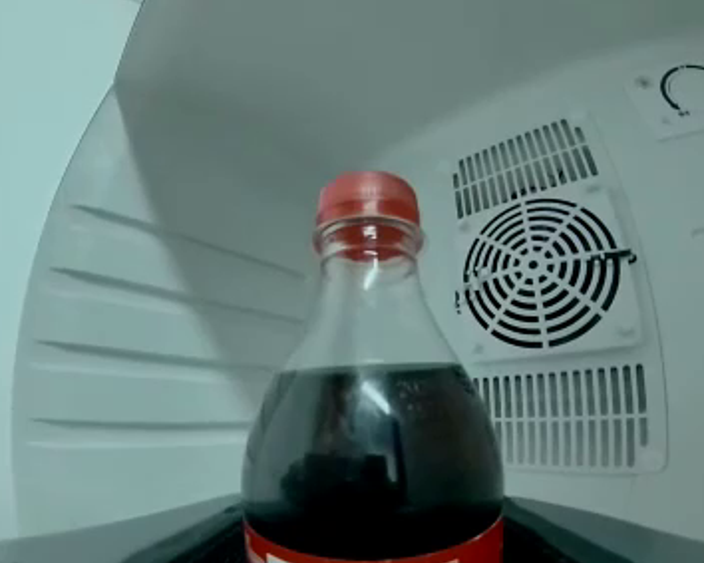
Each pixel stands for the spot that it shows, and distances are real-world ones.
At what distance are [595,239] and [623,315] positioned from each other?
0.040 metres

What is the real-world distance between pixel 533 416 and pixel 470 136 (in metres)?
0.188

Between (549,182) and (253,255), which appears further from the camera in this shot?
(253,255)

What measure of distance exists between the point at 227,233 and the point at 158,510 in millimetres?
191

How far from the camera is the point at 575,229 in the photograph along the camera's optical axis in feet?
0.435

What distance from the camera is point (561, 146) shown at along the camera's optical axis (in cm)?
15.3

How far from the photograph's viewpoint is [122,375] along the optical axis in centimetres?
14.6

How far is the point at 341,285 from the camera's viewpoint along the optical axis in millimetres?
85

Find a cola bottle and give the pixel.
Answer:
[374,532]

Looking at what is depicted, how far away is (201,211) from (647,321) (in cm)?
26.9

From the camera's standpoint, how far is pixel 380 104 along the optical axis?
0.217 m

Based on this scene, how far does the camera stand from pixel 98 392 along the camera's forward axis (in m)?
0.134

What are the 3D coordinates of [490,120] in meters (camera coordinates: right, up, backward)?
(0.094, 0.116, -0.194)

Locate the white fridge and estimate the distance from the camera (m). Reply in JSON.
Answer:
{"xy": [547, 277], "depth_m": 0.136}

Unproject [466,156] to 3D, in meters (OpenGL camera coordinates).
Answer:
(0.078, 0.090, -0.201)

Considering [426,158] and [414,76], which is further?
[426,158]

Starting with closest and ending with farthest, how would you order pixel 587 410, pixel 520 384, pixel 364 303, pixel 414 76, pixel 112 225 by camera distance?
pixel 364 303
pixel 587 410
pixel 520 384
pixel 112 225
pixel 414 76

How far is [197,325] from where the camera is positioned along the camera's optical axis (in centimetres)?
18.6

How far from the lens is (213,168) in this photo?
22.0 cm
